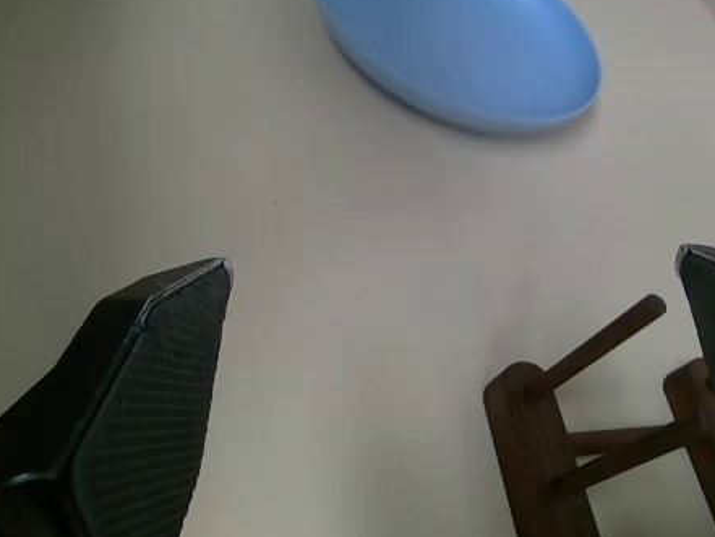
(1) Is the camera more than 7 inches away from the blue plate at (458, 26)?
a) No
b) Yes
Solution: b)
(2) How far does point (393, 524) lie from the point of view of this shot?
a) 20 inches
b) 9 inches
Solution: b)
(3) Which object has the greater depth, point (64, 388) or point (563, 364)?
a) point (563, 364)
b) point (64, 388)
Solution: a)
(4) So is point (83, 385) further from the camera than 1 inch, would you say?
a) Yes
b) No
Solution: a)
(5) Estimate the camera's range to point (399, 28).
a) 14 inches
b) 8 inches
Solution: a)
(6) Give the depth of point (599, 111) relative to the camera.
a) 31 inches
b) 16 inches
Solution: b)
